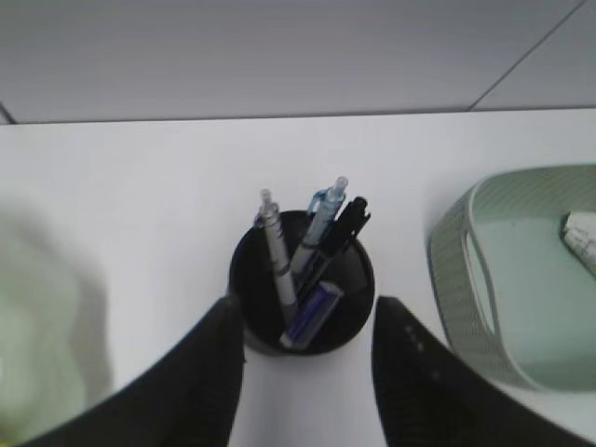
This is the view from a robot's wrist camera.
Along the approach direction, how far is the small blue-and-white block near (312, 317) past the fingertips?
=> Roughly 10.9 centimetres.
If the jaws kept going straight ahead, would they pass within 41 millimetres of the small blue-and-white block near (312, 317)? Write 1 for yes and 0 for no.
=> 0
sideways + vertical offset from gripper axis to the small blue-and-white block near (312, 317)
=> Right: 0.5 centimetres, down: 7.3 centimetres.
